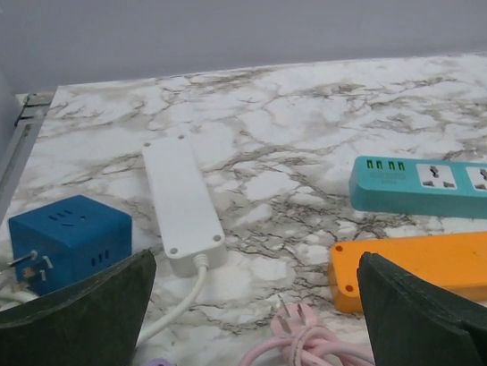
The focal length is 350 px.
Are the gripper fingertips closer than 37 cm to the socket seen at (393, 185)? yes
distance left right from fingers to the small blue adapter seen at (66, 241)? Round it. 13 cm left
Approach-axis distance from fingertips to the small blue adapter seen at (66, 241), please. Round it. approximately 6 cm
